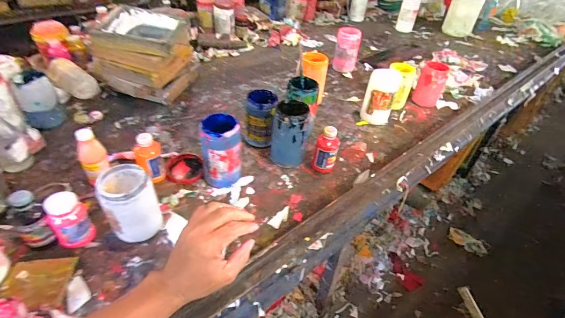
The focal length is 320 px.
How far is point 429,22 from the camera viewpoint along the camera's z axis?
2.161 meters

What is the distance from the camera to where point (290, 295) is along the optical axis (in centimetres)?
144.7

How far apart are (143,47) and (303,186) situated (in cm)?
67.7

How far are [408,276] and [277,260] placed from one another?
1.361m

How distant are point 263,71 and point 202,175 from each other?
29.86 inches

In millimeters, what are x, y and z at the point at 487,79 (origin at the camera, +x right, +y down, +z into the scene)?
(959, -370, 1470)

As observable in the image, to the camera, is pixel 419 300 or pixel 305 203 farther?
pixel 419 300

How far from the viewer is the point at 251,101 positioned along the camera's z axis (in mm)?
891

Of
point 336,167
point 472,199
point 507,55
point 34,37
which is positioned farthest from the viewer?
point 472,199

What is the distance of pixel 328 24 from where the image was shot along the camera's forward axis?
199.6cm

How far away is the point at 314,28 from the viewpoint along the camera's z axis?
1.942 metres

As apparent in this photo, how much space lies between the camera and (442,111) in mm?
1212

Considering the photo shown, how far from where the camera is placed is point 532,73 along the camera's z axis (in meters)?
1.478

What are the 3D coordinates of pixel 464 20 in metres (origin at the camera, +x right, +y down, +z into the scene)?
(1.079, -0.824, 1.870)

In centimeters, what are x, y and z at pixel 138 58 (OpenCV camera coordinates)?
(-46.8, -32.5, 102.2)

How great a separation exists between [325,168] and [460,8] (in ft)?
5.400

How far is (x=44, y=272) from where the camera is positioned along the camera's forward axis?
580 millimetres

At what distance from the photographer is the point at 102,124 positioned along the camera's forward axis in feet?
3.229

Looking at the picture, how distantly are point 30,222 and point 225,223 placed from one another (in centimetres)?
44.2

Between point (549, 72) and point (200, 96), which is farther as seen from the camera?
point (549, 72)

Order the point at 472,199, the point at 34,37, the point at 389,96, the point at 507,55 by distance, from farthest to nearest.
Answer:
the point at 472,199, the point at 507,55, the point at 34,37, the point at 389,96

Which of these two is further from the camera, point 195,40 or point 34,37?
point 195,40

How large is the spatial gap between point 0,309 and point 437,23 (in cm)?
251.9
